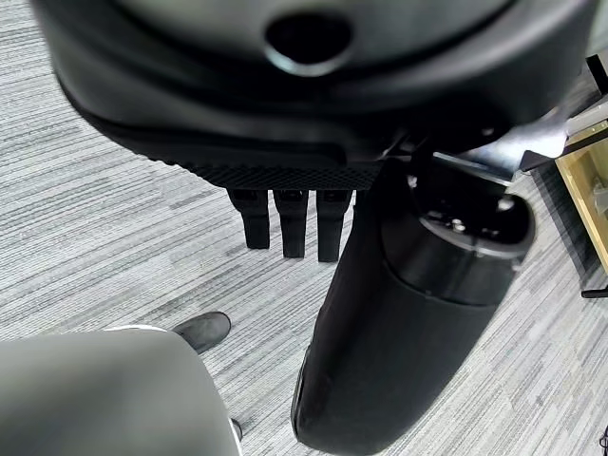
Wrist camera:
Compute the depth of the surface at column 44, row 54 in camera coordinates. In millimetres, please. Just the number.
530
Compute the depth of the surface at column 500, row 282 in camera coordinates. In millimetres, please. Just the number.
54
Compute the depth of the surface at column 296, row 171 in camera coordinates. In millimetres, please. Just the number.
78
